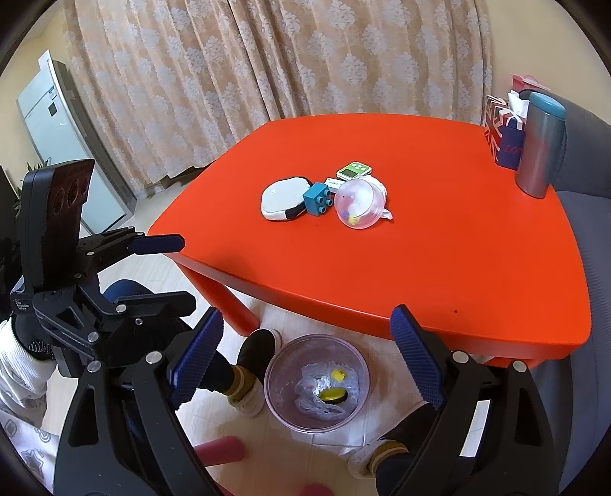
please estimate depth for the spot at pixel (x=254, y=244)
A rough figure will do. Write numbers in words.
thirty centimetres
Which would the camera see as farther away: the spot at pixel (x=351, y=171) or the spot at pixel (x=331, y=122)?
the spot at pixel (x=331, y=122)
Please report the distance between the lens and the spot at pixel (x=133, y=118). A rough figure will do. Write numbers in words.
one hundred seventeen centimetres
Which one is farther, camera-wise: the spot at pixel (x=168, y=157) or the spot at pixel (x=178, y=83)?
the spot at pixel (x=168, y=157)
